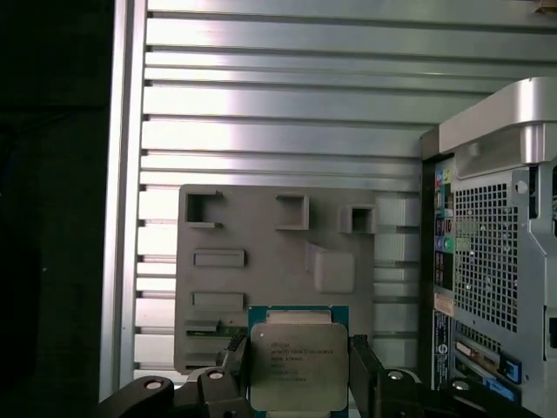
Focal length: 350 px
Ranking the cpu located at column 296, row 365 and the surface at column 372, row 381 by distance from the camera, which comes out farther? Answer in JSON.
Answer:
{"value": "cpu located at column 296, row 365"}
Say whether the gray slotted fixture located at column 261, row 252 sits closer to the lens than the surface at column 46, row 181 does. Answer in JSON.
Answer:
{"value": true}
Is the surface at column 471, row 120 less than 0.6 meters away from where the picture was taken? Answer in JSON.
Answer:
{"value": true}
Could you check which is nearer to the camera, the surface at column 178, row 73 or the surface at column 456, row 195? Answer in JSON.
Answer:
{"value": "surface at column 456, row 195"}
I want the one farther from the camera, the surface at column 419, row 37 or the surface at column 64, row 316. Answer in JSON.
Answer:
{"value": "surface at column 64, row 316"}
